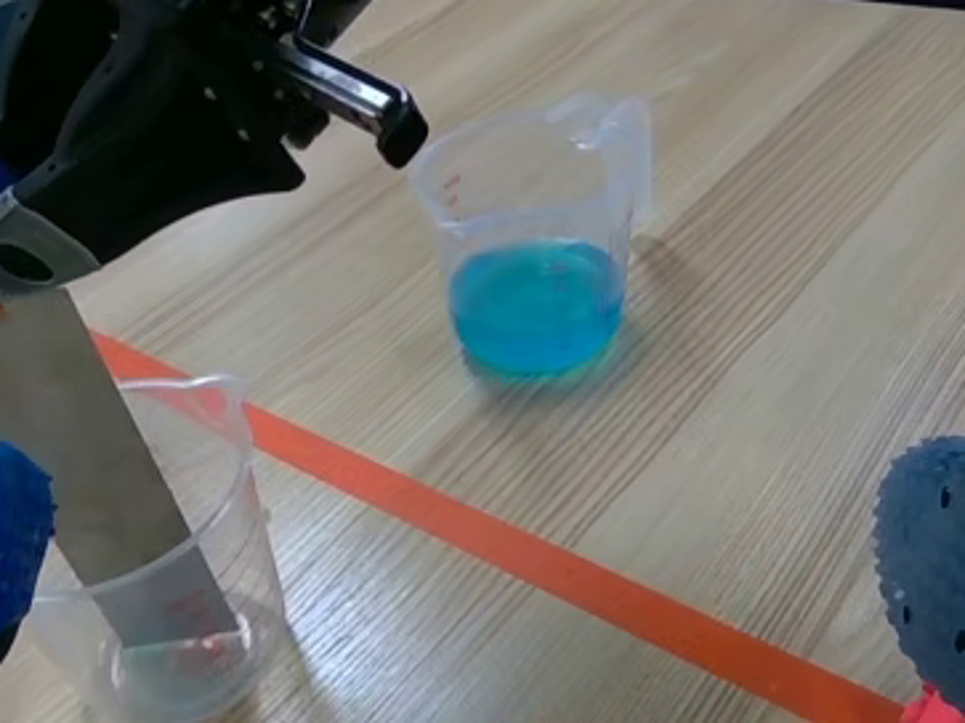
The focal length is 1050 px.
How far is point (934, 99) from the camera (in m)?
0.581
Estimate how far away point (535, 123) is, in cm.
45.3
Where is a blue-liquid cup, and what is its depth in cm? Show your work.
Location: (538, 168)
Edges: (521, 113), (586, 360)
Size in pixels = √((586 - 521)² + (360 - 113)²) = 255 px
Real size ≈ 11.2 cm
Depth = focal length × real size / size in pixels = 1050 × 11.2 / 255 = 46.1 cm
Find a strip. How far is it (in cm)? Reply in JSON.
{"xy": [849, 711], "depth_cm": 31.1}
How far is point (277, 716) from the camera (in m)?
0.344
